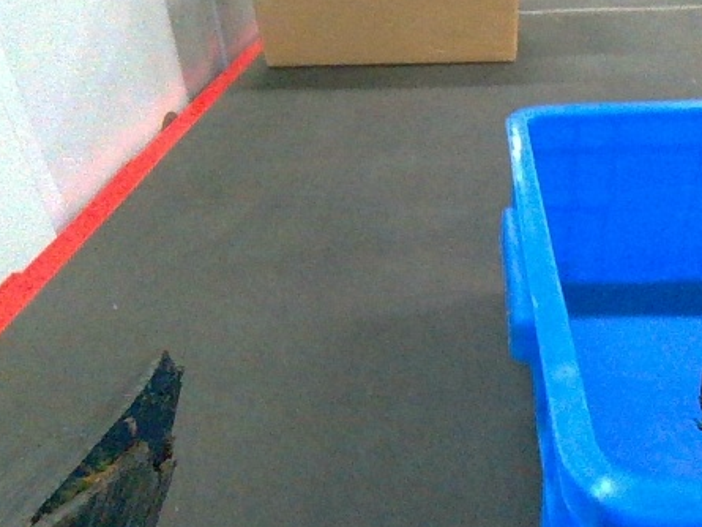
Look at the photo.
How far does pixel (399, 448) lie from the point of view of this shot in m? Format: JSON
Answer:
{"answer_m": 0.435}
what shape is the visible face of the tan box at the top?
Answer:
Rectangular
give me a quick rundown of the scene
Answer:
A dark grey surface fills most of the view, with an open blue bin on the right and a tan box at the top. A red strip runs along the base of a whitish wall on the left. Something dark and ragged-looking pokes in at the lower left.
Estimate depth: the red strip @ (33, 275). (Unit: m) Format: JSON
Answer:
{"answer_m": 0.686}
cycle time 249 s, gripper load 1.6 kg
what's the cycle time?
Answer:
The cycle time is 249 s.
Judging from the image, how far is the red strip @ (33, 275) from the white wall @ (2, 78) in m? Format: JSON
Answer:
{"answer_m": 0.206}
The white wall @ (2, 78) — depth in m? Format: JSON
Answer:
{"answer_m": 0.674}
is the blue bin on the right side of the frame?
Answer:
Yes, the blue bin is on the right side.
